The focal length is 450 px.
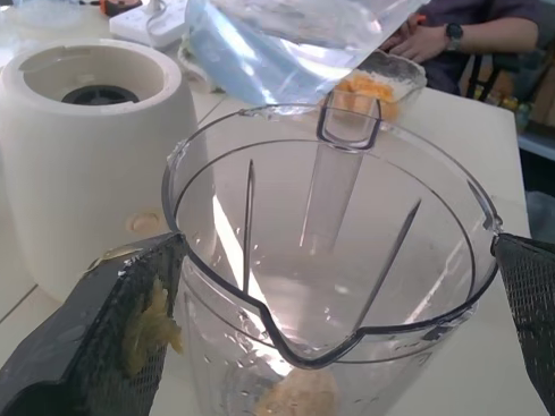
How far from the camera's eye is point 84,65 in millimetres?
303

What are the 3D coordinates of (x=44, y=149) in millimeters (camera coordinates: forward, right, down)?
(250, -127, -32)

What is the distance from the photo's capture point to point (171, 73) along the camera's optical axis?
0.945 feet

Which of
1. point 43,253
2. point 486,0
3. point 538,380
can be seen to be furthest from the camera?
point 486,0

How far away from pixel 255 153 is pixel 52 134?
0.114m

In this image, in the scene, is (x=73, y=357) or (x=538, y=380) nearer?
(x=73, y=357)

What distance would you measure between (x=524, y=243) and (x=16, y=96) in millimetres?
258

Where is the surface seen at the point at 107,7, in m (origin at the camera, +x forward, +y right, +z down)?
(0.719, -0.268, -0.317)

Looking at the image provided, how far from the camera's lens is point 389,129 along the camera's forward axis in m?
0.214

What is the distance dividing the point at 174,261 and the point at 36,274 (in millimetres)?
257

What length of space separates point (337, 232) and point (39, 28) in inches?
24.25

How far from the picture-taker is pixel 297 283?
35.4 centimetres

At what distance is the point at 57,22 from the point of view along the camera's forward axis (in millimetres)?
681

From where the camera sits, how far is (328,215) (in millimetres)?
249

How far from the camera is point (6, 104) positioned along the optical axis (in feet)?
0.819

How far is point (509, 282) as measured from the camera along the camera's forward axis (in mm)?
93

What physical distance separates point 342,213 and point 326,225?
0.043 feet

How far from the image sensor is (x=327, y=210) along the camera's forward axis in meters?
0.247

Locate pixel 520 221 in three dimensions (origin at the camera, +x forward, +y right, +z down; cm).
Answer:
(46.9, 26.1, 1.5)

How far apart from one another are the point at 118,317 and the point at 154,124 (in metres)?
0.210

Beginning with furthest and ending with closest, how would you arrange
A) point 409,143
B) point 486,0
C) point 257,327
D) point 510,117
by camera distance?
point 486,0
point 510,117
point 409,143
point 257,327

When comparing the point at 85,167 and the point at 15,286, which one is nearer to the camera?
the point at 85,167

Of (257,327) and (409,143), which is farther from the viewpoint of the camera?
(409,143)
